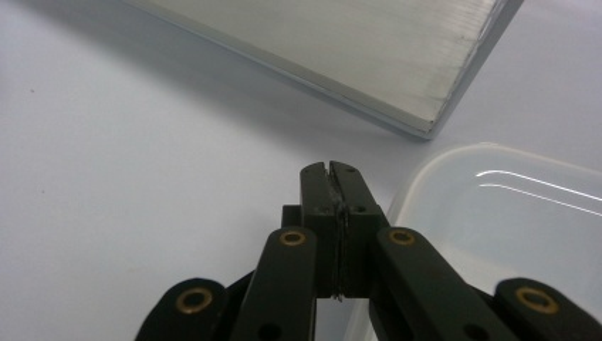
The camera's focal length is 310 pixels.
closest to cam between the surface at <382, 270> and the surface at <489, 186>? Answer in a sentence. In the comparison between the surface at <382, 270> and the surface at <489, 186>, the closer to the camera is the surface at <382, 270>.
closest to cam between the surface at <411, 110> and the surface at <117, 46>? Answer in a sentence. In the comparison between the surface at <411, 110> and the surface at <117, 46>, the closer to the camera is the surface at <411, 110>.
closest to cam between the surface at <318, 135> and the surface at <408, 220>? Answer in a sentence. In the comparison between the surface at <318, 135> and the surface at <408, 220>, the closer to the camera is the surface at <408, 220>.
How far away does the surface at <57, 117> sit from the point where this was shot? Answer in a sentence. The distance from the camera to the surface at <57, 117> comes out to 19.4 centimetres.
